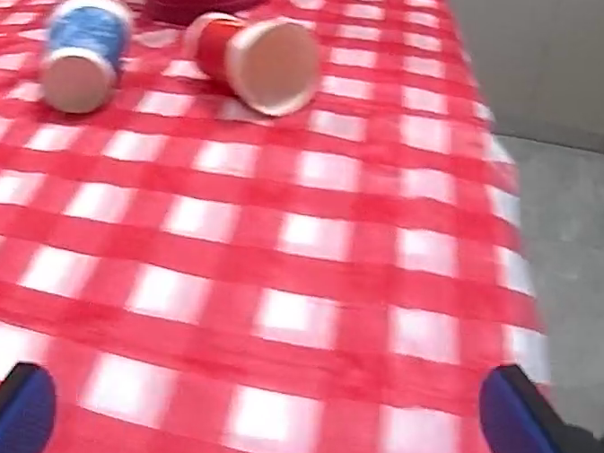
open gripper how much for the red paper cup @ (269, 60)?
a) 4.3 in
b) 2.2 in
b
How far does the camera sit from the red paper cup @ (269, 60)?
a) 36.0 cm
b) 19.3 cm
a
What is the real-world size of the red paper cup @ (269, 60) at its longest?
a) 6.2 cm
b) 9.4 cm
b
